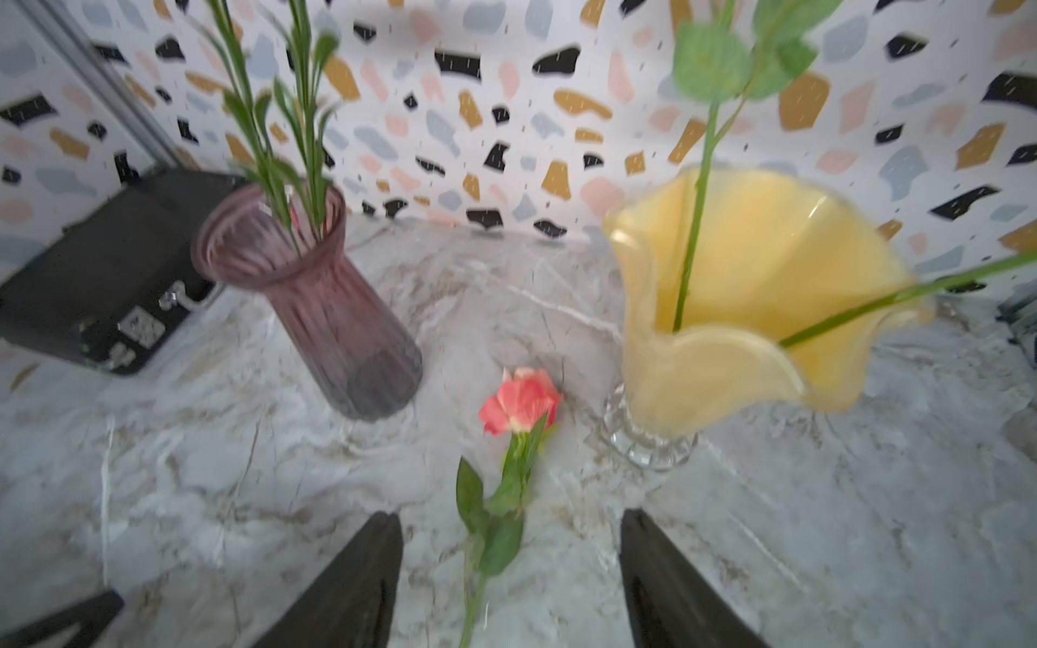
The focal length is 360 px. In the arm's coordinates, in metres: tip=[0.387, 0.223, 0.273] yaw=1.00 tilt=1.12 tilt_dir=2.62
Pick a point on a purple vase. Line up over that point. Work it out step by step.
Purple vase: at (358, 349)
Going straight down, the gripper lands at: (540, 594)
Error right in the picture: about -0.147 m
Error up in the picture: about 0.154 m
Picture right, in the arm's axes = (cos(yaw), sin(yaw)) = (cos(1.00), sin(1.00)) = (0.540, 0.841)
Picture up, in the arm's axes = (-sin(yaw), cos(yaw)) = (-0.841, 0.540)
Move = error right * picture right + error up * picture up = -0.147 * (0.540, 0.841) + 0.154 * (-0.841, 0.540) = (-0.209, -0.040) m
Target = tip + move = (0.387, 0.223) + (-0.209, -0.040) = (0.178, 0.183) m
Distance to move = sqrt((-0.209)^2 + (-0.040)^2) = 0.213 m
Lined up before moving (within 0.02 m)? 0.213 >= 0.02, so no
